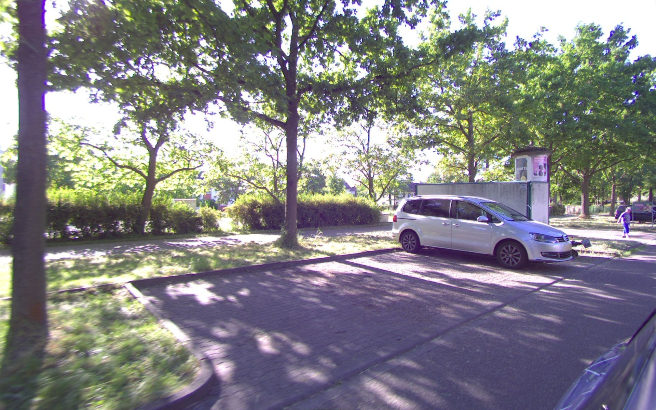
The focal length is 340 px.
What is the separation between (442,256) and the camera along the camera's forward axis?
9510 millimetres

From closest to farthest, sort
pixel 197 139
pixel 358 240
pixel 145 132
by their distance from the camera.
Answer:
pixel 358 240, pixel 145 132, pixel 197 139

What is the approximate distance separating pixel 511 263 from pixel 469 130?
481 inches

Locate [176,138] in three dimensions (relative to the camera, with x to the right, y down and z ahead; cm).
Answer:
(-762, -312, 1759)

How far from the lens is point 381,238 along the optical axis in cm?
1315

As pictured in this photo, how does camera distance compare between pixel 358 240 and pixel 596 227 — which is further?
pixel 596 227

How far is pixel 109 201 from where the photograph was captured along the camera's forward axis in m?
14.5

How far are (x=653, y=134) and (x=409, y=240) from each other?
2465cm

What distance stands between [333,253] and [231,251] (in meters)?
3.10

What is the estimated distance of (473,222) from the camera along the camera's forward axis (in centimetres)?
883

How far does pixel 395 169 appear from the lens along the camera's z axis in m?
21.6

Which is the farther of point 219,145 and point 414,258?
point 219,145

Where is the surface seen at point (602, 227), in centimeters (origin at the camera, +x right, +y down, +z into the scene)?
(1829, 166, 2223)

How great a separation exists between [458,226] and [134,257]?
8.60 meters

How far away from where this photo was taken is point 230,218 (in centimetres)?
1902

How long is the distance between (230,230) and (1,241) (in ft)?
28.2

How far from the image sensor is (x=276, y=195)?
62.3 meters

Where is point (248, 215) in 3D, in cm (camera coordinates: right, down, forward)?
(-403, 74, 1832)

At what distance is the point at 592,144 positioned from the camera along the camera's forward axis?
84.9ft

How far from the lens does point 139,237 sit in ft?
45.6

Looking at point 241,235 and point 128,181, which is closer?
point 241,235

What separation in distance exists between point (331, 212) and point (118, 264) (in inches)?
570

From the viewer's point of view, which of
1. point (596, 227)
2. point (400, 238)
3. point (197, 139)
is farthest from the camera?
point (596, 227)
